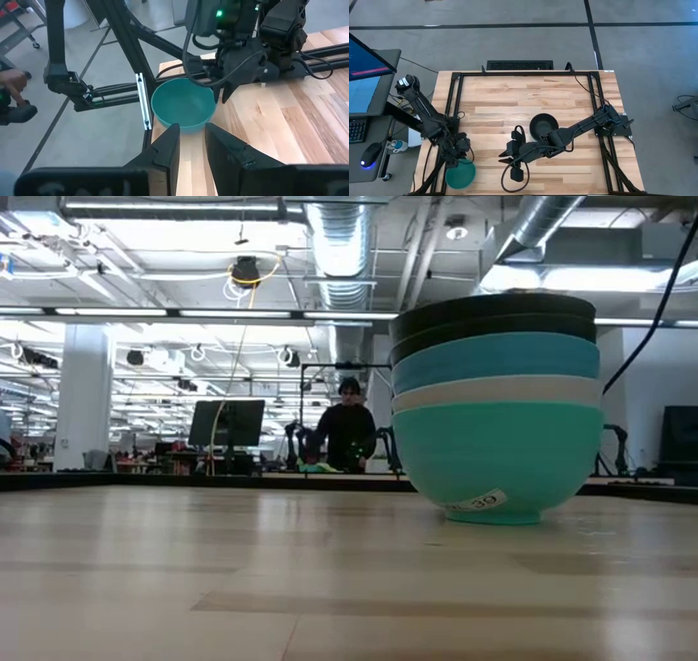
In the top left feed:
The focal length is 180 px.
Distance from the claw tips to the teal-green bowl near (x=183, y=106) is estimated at 35.4 cm.
